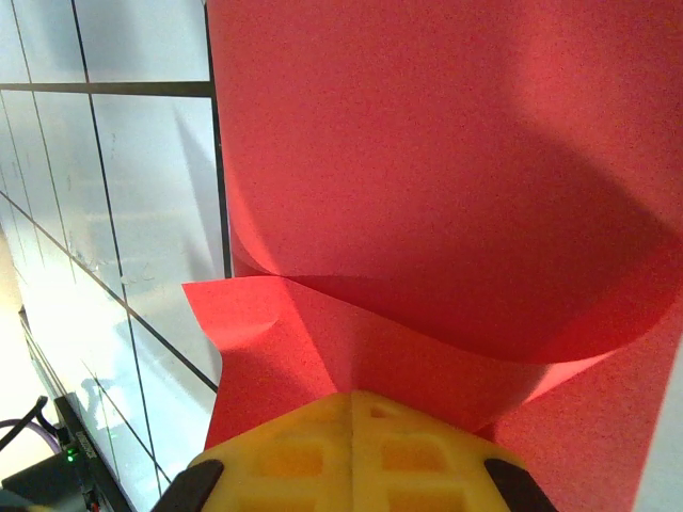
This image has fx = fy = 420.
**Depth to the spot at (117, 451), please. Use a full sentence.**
The spot at (117, 451) lies at roughly 0.321 m from the camera.

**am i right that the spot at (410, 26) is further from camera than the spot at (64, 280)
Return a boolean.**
False

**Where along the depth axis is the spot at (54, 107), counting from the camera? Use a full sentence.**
The image puts the spot at (54, 107) at a depth of 0.212 m.

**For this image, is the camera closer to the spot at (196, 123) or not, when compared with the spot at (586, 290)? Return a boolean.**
False

